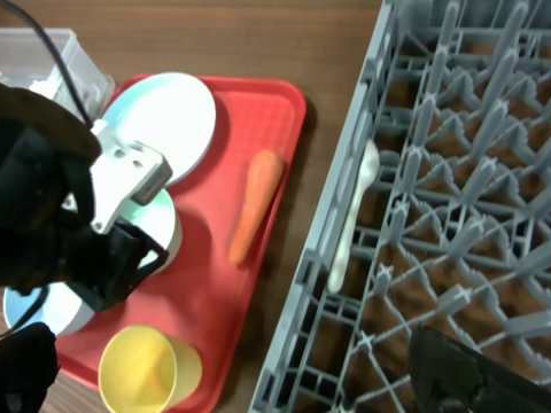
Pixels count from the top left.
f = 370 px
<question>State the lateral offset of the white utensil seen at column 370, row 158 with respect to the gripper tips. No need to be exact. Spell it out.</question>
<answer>Thirteen centimetres to the right</answer>
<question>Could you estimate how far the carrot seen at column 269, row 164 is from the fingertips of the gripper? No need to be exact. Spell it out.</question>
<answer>Thirty-two centimetres</answer>
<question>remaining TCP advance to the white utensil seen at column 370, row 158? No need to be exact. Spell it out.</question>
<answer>Twenty-eight centimetres</answer>
